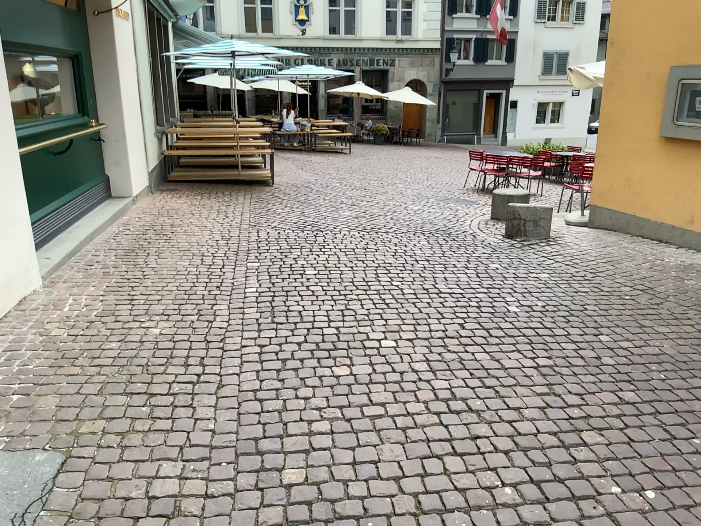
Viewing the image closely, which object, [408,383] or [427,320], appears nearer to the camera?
[408,383]

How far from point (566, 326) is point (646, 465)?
165cm

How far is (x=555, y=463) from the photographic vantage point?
96.1 inches

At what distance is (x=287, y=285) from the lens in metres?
4.73

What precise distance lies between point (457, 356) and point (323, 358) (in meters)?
0.80

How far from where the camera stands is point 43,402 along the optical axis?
2822mm

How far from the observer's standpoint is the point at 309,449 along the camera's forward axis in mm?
2533

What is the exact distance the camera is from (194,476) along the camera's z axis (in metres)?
2.34

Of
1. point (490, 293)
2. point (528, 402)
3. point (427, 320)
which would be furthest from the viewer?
point (490, 293)

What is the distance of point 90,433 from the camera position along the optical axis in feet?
8.60

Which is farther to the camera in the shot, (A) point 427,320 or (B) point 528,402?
(A) point 427,320

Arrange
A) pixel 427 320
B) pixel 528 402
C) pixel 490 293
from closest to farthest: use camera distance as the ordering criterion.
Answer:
pixel 528 402, pixel 427 320, pixel 490 293

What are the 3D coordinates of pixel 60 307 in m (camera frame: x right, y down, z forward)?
(-1.98, 0.30, 4.07)

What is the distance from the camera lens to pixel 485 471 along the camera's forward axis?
2.39m

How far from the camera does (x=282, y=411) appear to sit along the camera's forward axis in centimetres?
285

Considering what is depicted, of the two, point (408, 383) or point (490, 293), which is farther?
point (490, 293)

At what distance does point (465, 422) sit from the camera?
109 inches

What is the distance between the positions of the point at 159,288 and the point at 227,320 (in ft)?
2.99

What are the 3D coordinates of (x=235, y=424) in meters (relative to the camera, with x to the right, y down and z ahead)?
(-0.51, 0.75, 2.72)

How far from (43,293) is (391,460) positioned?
3101 millimetres

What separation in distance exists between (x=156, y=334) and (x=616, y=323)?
313cm

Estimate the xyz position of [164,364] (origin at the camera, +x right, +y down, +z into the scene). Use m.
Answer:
(-1.03, 0.58, 3.32)

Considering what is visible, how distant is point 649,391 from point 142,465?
254 centimetres
